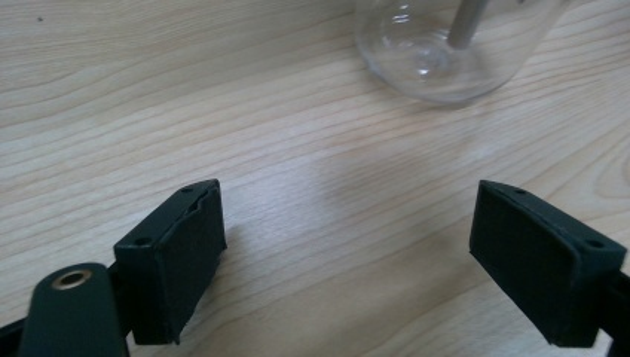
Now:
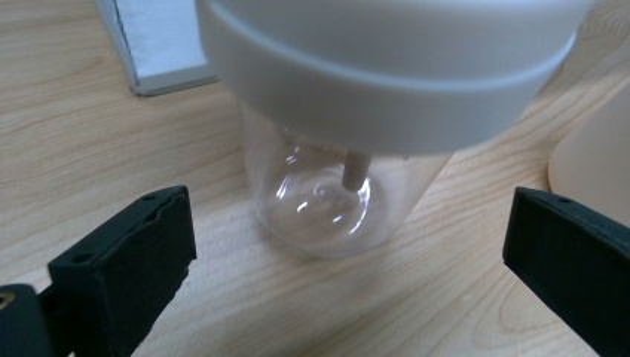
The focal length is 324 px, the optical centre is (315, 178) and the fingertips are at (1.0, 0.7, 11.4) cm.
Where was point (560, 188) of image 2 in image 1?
out of view
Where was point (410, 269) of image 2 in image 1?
[522, 125]
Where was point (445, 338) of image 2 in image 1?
[563, 186]
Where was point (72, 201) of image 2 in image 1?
[177, 55]
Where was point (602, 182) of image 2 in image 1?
out of view
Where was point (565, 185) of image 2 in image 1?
out of view
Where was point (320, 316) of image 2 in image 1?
[431, 158]
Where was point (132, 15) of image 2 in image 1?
out of view
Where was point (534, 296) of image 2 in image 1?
out of view
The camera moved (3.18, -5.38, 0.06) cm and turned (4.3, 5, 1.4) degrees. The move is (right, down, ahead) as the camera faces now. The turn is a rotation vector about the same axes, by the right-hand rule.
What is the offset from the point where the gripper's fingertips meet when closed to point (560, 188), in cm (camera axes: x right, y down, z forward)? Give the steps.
Match in image 1: out of view, so can't triangulate
Depth ≈ 16.7 cm
Right of the camera ≈ 12.8 cm
Down from the camera ≈ 0.5 cm
From the fingertips = (right, down, depth) - fingertips = (12.8, 0.5, 16.7) - (1.0, 0.7, 11.4) = (11.8, -0.2, 5.3) cm
Would closing now pinch that exact spot? no
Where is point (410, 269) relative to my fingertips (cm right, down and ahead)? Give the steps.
Match in image 1: (522, 125)
Lens distortion: small
Without the rotation = (522, 125) rotated by (-4.3, -5, -1.4) degrees = (482, 147)
Parallax in y = 147 - 269 = -122 px
Pixels from centre = 147 - 178 = -31 px
Depth = (focal length · move down - pixels from centre · move ahead) / parallax = (324 · (-5.38) - (-31) · 0.06) / (-122) = (-1743.12 - (-1.86)) / (-122) = -1741.26 / (-122) = 14.3 cm
Right of the camera = (x - centre x) · depth / focal length = (410 - 315) · 14.3 / 324 = 4.2 cm
Down from the camera = (y - centre y) · depth / focal length = (269 - 178) · 14.3 / 324 = 4.0 cm
From the fingertips = (right, down, depth) - fingertips = (4.2, 4.0, 14.3) - (1.0, 0.7, 11.4) = (3.2, 3.3, 2.9) cm
Would closing now pinch that exact spot? no
